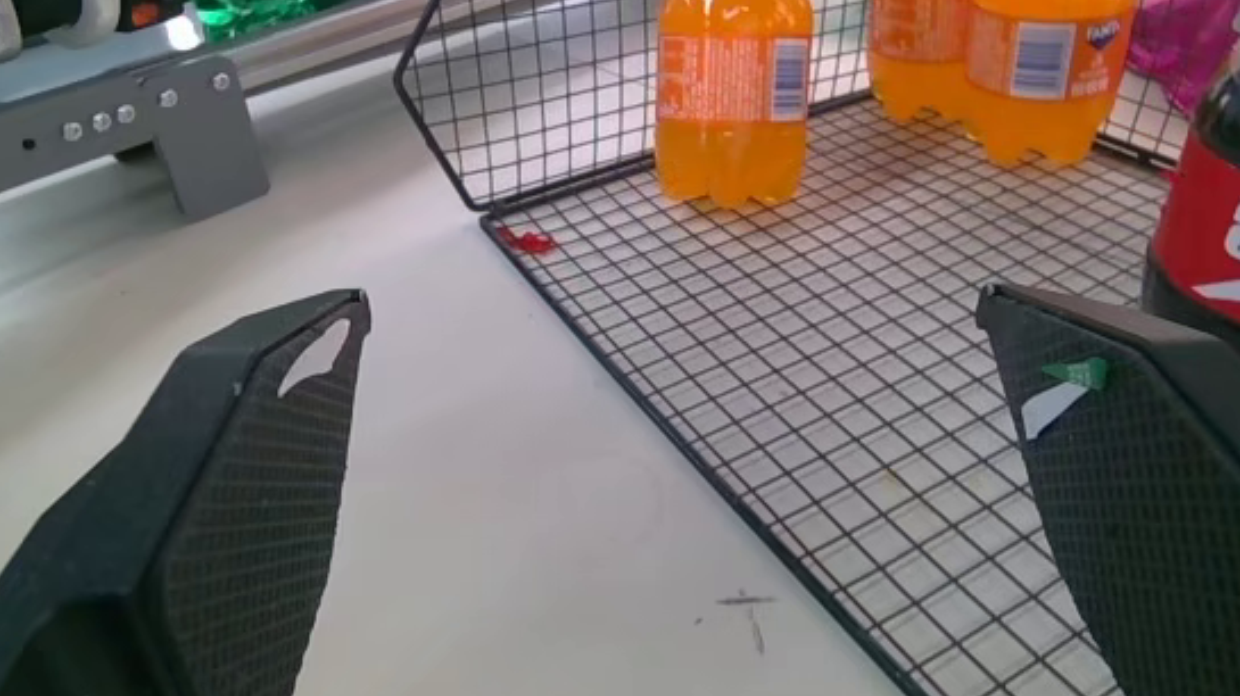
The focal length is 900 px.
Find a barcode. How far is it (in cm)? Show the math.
Location: (790, 62)
Edges: (788, 120), (791, 40)
Size in pixels = sqrt((791 - 788)^2 + (120 - 40)^2) = 80 px
True size ≈ 3.0 cm
Depth = focal length * true size / size in pixels = 900 * 3.0 / 80 = 33.8 cm
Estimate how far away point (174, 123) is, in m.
0.388
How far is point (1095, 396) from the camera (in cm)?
7.8
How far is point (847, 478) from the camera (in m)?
0.252
